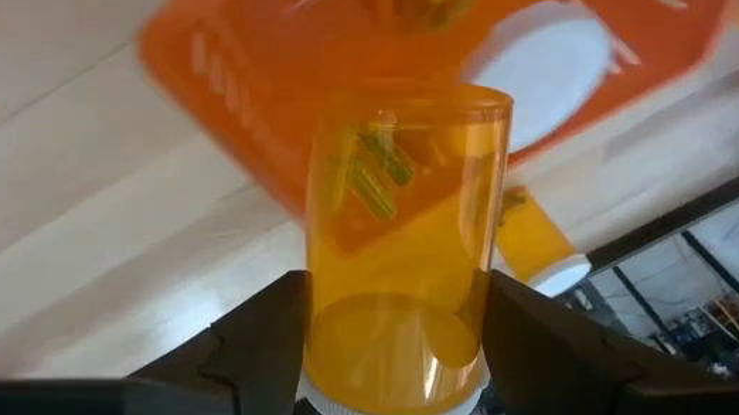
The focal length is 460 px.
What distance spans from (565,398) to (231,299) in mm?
245

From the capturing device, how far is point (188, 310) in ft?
0.90

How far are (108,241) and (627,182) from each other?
383mm

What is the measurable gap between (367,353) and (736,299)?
12.413ft

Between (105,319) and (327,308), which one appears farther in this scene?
(105,319)

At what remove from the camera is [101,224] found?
0.628ft

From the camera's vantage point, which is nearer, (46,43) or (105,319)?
(46,43)

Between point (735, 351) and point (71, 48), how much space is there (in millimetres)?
3594

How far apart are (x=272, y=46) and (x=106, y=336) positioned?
0.21 m

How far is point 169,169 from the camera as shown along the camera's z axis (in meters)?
0.18

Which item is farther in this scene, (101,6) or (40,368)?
(40,368)

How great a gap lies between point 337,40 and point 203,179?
0.273 feet

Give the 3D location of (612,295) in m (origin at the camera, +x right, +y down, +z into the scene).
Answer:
(1.580, 0.573, 3.046)

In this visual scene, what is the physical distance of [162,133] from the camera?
0.17 m

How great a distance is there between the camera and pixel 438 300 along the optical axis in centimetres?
8.5

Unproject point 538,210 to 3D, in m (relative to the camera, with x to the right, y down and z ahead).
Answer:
(0.113, 0.002, 0.313)

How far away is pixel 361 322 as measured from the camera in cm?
8.5

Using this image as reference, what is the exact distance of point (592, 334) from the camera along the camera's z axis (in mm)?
73

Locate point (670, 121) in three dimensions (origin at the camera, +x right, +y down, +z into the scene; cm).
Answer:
(21.0, -6.0, 32.8)

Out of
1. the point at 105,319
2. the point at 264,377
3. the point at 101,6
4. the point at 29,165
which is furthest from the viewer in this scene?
the point at 105,319

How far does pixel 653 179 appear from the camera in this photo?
404 mm

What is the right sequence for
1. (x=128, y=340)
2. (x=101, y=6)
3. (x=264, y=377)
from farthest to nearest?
(x=128, y=340) → (x=101, y=6) → (x=264, y=377)

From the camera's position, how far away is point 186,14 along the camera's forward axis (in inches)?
5.34
